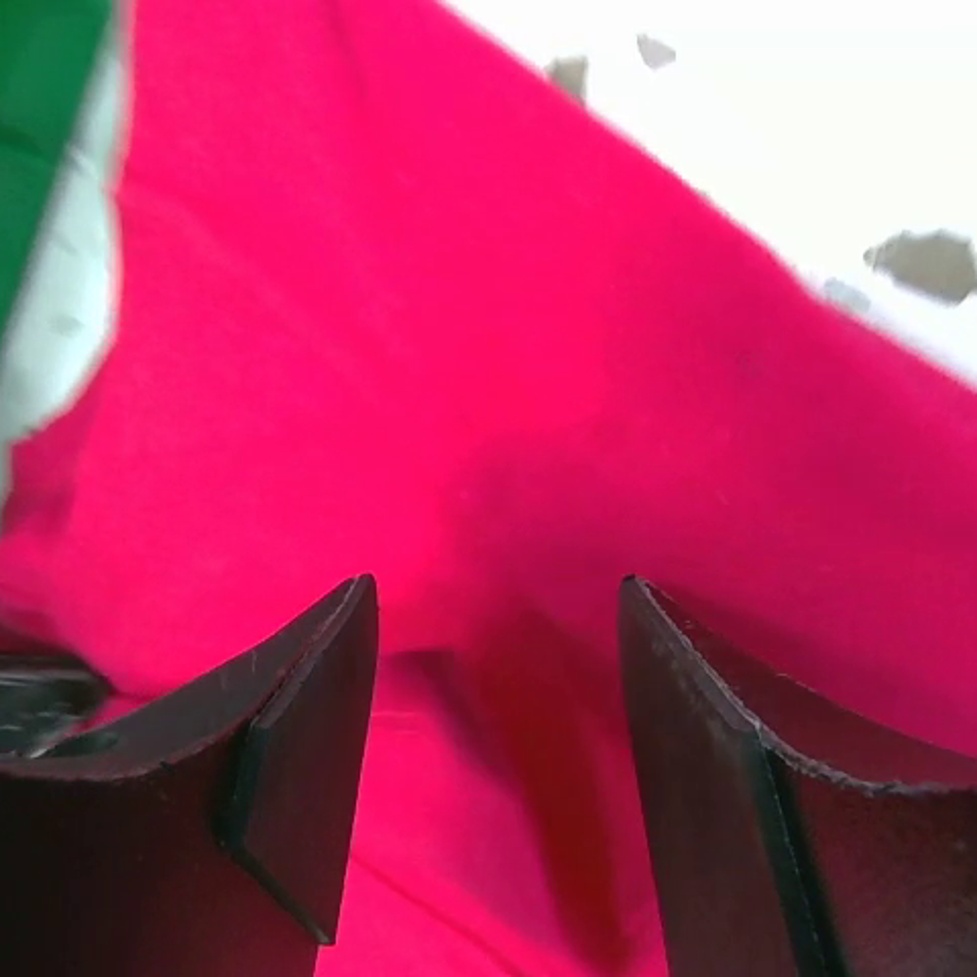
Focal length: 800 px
<question>Follow the gripper's pointing line: does it get within 4 cm of the red cloth at pixel (x=442, y=347)?
A) Yes
B) No</question>
<answer>A</answer>
<question>With 2.8 cm more along my pointing direction, would I still be short of the red cloth at pixel (x=442, y=347)?
A) No
B) Yes</question>
<answer>B</answer>
